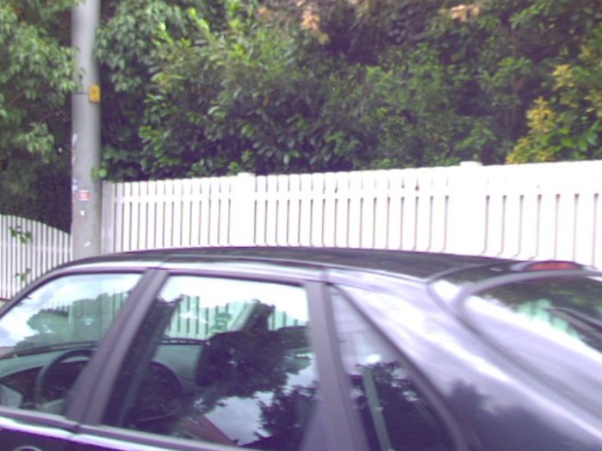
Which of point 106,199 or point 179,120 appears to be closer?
point 179,120

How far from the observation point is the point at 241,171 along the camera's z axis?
24.9 ft

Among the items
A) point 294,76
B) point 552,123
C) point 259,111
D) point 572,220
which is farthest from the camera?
point 259,111

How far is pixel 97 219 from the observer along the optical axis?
8108mm

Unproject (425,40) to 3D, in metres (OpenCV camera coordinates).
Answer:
(0.87, -1.27, 6.00)

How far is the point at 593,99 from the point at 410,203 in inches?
54.9

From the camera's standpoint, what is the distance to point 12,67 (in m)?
7.64

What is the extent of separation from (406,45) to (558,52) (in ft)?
3.75

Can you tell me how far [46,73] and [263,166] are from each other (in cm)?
211

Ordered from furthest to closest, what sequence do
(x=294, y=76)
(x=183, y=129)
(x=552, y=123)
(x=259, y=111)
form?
1. (x=183, y=129)
2. (x=259, y=111)
3. (x=294, y=76)
4. (x=552, y=123)

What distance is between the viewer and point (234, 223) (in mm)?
7225

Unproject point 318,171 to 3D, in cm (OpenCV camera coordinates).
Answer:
(13, -40, 660)

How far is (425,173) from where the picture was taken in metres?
6.05

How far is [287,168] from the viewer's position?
24.1ft

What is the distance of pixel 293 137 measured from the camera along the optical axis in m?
6.99

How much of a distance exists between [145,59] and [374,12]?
7.44 ft

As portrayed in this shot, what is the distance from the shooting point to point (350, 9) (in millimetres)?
6314

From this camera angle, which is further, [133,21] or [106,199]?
[106,199]

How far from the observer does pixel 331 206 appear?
258 inches

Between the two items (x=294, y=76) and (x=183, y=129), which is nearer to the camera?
(x=294, y=76)

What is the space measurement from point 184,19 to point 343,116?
81.2 inches

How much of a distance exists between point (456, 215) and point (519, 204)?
0.47 meters

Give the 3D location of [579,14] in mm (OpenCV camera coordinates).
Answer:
(1761, -1302, 5423)
